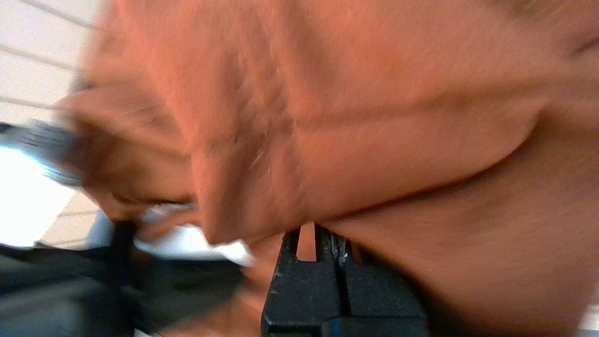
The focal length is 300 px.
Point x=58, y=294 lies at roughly 142 mm from the camera.
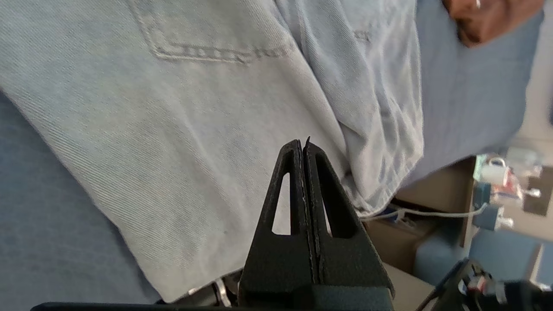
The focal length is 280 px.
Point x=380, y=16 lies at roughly 313 mm from the camera.
